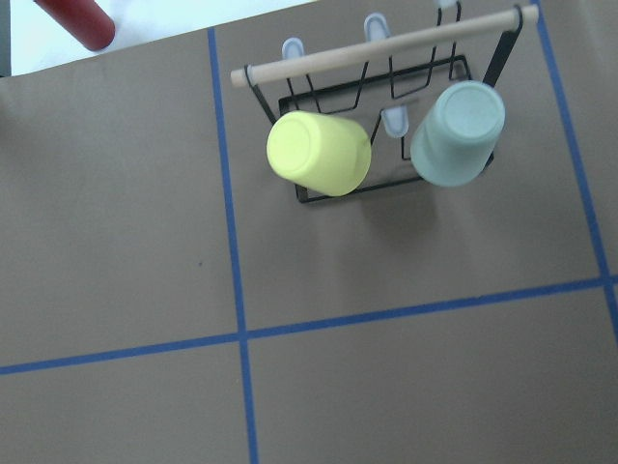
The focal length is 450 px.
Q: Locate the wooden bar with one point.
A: column 386, row 43
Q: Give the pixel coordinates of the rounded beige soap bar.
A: no rounded beige soap bar in view
